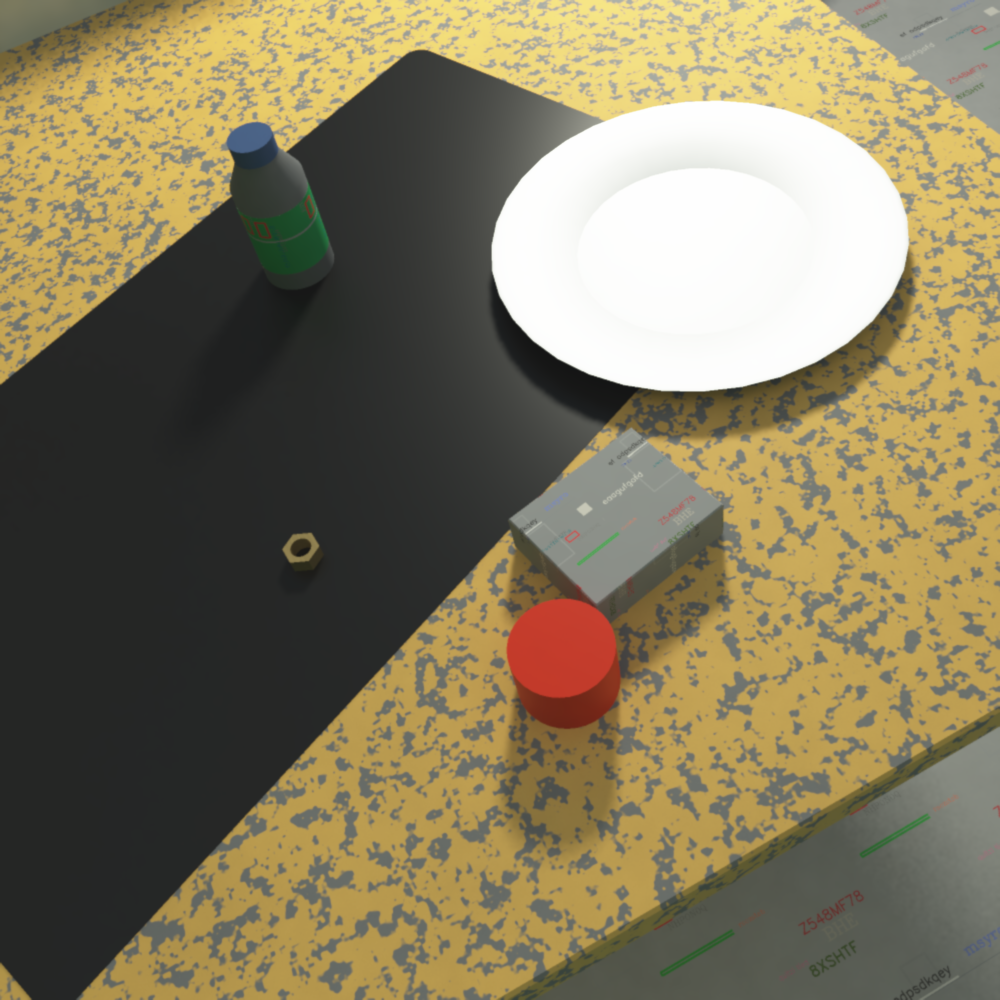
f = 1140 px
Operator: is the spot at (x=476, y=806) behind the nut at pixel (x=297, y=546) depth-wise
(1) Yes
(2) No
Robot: (2) No
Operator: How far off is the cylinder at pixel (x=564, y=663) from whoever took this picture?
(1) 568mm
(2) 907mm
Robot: (1) 568mm
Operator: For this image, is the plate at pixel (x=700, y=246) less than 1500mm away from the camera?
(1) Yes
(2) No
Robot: (1) Yes
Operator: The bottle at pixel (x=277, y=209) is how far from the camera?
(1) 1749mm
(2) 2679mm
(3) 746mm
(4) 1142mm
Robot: (3) 746mm
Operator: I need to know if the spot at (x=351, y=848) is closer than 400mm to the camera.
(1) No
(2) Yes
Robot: (1) No
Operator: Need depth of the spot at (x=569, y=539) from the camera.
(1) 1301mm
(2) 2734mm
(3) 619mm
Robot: (3) 619mm
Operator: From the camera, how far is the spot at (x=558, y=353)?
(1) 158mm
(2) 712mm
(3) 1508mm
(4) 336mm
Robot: (2) 712mm
